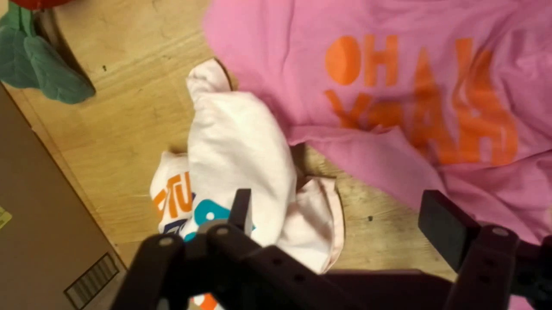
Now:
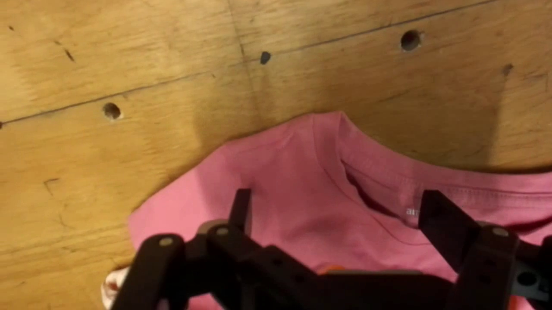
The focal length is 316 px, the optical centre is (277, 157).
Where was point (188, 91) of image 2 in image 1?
out of view
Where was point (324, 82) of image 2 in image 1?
out of view
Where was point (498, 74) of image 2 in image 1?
out of view
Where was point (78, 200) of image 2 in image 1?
[171, 12]
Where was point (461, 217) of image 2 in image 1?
on the gripper
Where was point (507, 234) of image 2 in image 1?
on the gripper
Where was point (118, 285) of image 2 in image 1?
[196, 77]
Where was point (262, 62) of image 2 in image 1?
out of view
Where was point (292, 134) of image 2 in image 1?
out of view
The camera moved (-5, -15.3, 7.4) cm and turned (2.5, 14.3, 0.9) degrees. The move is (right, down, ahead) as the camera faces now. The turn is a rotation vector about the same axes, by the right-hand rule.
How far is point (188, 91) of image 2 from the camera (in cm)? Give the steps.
Match in image 1: out of view, so can't triangulate
Depth by eye ≈ 16.6 cm
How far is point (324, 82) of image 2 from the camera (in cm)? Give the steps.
Match in image 1: out of view, so can't triangulate
Depth by eye ≈ 15.9 cm
